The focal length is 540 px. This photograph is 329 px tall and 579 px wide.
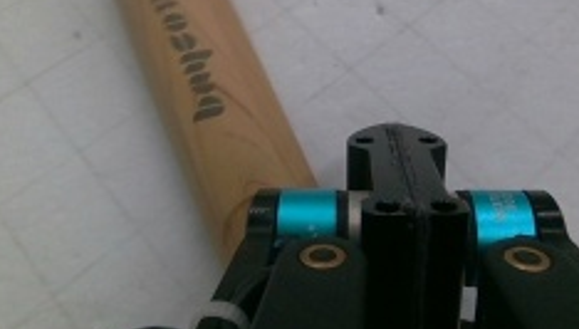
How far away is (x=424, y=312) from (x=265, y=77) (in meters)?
0.07

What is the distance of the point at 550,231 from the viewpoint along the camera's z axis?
0.247 feet

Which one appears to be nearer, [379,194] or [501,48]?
[379,194]

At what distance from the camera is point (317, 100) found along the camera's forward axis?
0.13m

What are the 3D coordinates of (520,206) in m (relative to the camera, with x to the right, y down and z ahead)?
(0.034, 0.006, 0.077)

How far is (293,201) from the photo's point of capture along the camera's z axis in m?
0.08

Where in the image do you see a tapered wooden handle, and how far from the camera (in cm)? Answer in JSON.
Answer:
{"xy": [186, 60], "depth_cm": 10.4}

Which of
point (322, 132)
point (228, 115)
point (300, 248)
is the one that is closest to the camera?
point (300, 248)

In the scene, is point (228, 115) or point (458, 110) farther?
point (458, 110)

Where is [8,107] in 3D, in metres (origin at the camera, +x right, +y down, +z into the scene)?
(-0.064, -0.013, 0.130)

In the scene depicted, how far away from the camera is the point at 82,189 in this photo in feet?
0.39

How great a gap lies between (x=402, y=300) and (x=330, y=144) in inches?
2.07

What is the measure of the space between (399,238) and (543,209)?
0.075ft

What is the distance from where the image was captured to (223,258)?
0.10m

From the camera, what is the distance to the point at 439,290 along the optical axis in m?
0.07

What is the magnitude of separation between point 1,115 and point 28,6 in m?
0.03

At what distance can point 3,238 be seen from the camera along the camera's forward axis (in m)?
0.12

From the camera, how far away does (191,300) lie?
0.11 m
